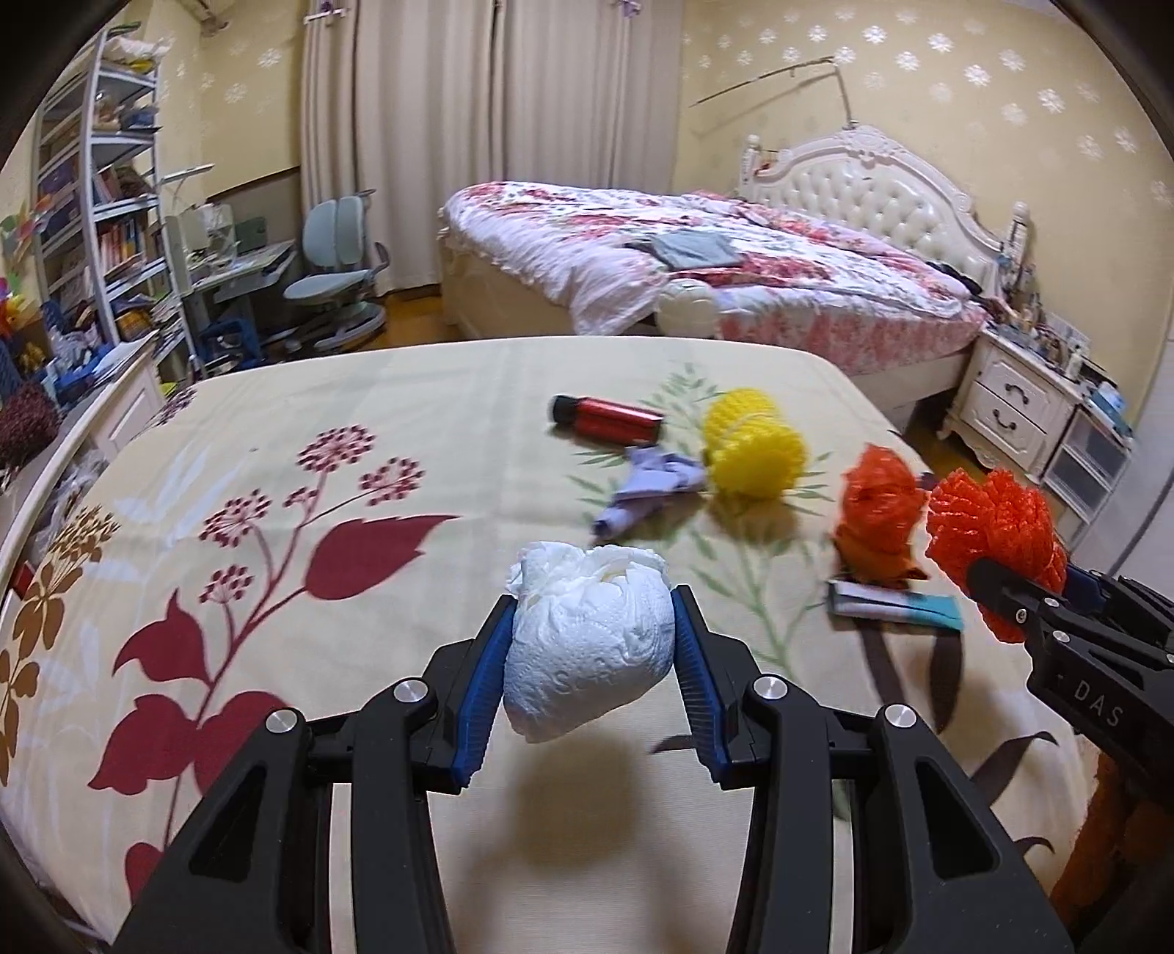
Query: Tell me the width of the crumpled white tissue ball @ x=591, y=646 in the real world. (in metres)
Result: That'd be about 0.038 metres.
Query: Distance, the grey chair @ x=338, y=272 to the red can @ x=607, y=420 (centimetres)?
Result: The distance is about 243.9 centimetres.
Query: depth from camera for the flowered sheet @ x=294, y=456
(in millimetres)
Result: That's 265 millimetres.
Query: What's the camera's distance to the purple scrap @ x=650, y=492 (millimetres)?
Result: About 216 millimetres from the camera.
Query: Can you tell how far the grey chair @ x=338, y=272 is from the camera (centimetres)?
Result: It's roughly 193.8 centimetres from the lens.
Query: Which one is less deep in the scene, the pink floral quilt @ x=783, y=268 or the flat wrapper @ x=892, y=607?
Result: The flat wrapper.
